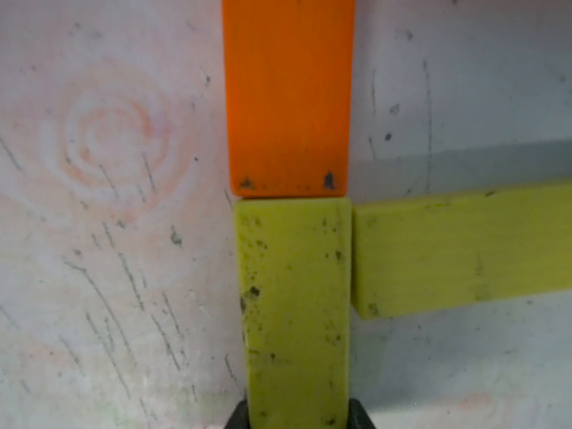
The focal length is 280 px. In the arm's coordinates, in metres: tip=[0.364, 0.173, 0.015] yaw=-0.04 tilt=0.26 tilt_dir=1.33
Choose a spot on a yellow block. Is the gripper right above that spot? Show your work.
Yellow block: pixel (306, 427)
Going straight down, the gripper lands at: (293, 411)
Gap right in the picture ≈ 0.003 m
Gap up in the picture ≈ 0.008 m, after correcting for the viewing angle (in raw pixels, the point is below the landing spot)
Picture right, in the arm's axes = (cos(yaw), sin(yaw)) = (cos(-0.04), sin(-0.04)) = (0.999, -0.040)
Picture up, in the arm's axes = (-sin(yaw), cos(yaw)) = (0.040, 0.999)
Move = gap right · picture right + gap up · picture up = 0.003 · (0.999, -0.040) + 0.008 · (0.040, 0.999) = (0.003, 0.008) m
Target = tip + move = (0.364, 0.173) + (0.003, 0.008) = (0.367, 0.181) m
Length of the move = √(0.003² + 0.008²) = 0.009 m
Lined up (within 0.02 m)? 0.009 < 0.02, so yes
